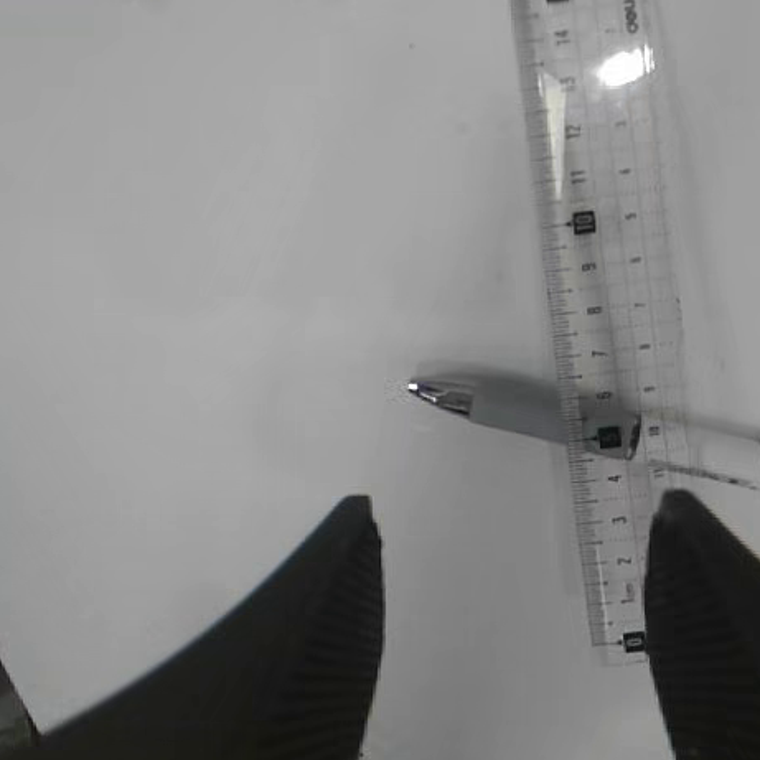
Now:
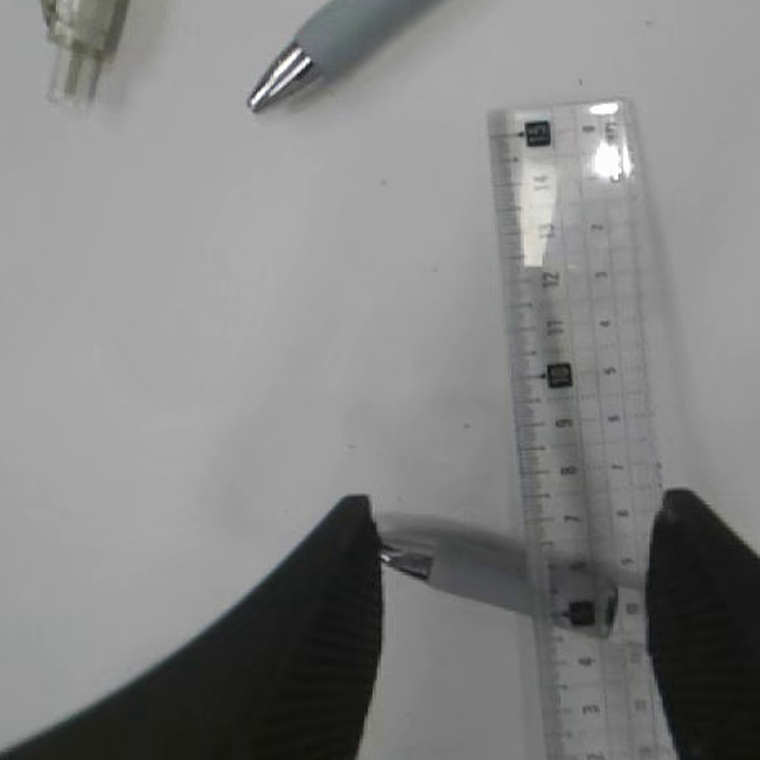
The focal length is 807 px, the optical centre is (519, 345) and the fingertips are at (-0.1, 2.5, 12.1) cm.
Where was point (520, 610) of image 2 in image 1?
[552, 438]
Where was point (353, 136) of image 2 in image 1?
[380, 1]
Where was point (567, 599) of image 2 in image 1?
[596, 425]
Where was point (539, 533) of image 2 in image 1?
[569, 368]
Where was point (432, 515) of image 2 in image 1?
[470, 357]
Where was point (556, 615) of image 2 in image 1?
[586, 440]
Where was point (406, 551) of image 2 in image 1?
[448, 391]
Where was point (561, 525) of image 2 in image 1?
[588, 359]
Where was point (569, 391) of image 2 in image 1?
[593, 237]
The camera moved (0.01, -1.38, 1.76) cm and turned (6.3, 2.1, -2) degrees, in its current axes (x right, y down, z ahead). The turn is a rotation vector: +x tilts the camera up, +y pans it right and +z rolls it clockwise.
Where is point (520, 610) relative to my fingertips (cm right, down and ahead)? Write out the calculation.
Same point in image 1: (552, 438)
Lens distortion: small
Corrected for the turn = (552, 438) rotated by (-6.3, -2.1, 2) degrees = (518, 530)
Disparity in y = 530 - 610 = -80 px
Pixels from centre = 530 - 345 = 185 px
Depth = (focal length * move down - pixels from centre * move ahead) / disparity = (807 * (-1.38) - 185 * 1.76) / (-80) = (-1113.66 - 325.6) / (-80) = -1439.26 / (-80) = 18.0 cm
Right of the camera = (x - centre x) * depth / focal length = (520 - 519) * 18.0 / 807 = 0.0 cm
Down from the camera = (y - centre y) * depth / focal length = (610 - 345) * 18.0 / 807 = 5.9 cm
From the fingertips = (right, down, depth) - fingertips = (0.0, 5.9, 18.0) - (-0.1, 2.5, 12.1) = (0.1, 3.4, 5.9) cm
If I closed now, would that point be between the fingertips? no
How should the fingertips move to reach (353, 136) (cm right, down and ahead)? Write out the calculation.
Same point in image 1: (380, 1)
Lens distortion: small
Corrected for the turn = (380, 1) rotated by (-6.3, -2.1, 2) degrees = (366, 95)
Disparity in y = 95 - 136 = -41 px
Pixels from centre = 95 - 345 = -250 px
Depth = (focal length * move down - pixels from centre * move ahead) / disparity = (807 * (-1.38) - (-250) * 1.76) / (-41) = (-1113.66 - (-440)) / (-41) = -673.66 / (-41) = 16.4 cm
Right of the camera = (x - centre x) * depth / focal length = (353 - 519) * 16.4 / 807 = -3.4 cm
Down from the camera = (y - centre y) * depth / focal length = (136 - 345) * 16.4 / 807 = -4.2 cm
From the fingertips = (right, down, depth) - fingertips = (-3.4, -4.2, 16.4) - (-0.1, 2.5, 12.1) = (-3.3, -6.7, 4.3) cm
If I closed now, would that point be between the fingertips? no
